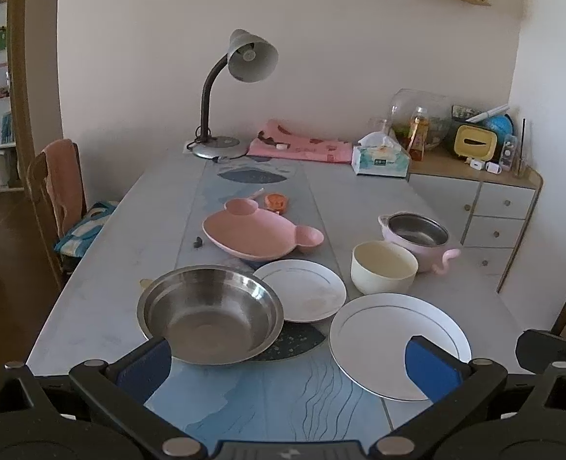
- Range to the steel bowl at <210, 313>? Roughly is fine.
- About 0.51 metres.
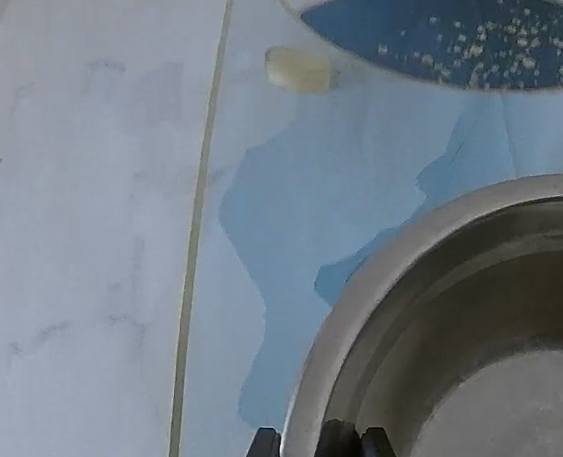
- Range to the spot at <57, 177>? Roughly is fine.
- About 0.29 metres.
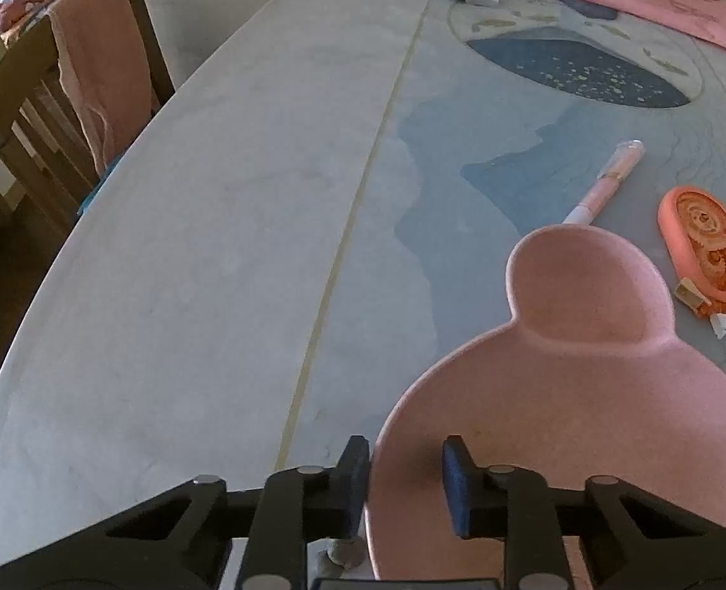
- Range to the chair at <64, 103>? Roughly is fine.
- About 0.60 metres.
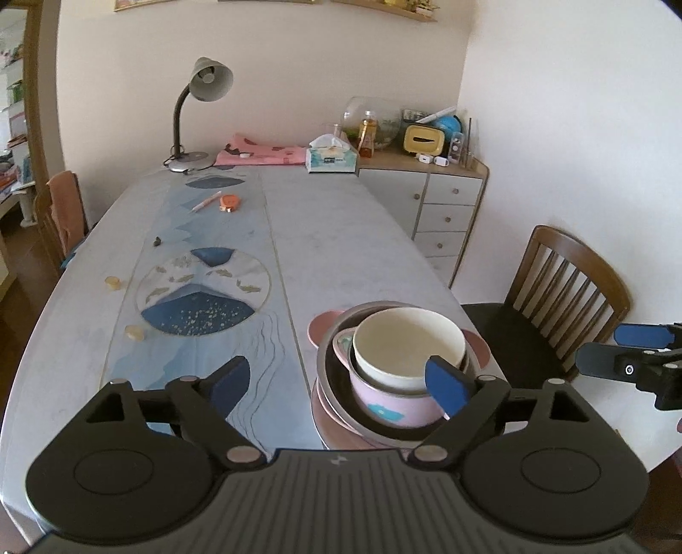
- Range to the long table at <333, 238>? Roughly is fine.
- About 0.69 metres.
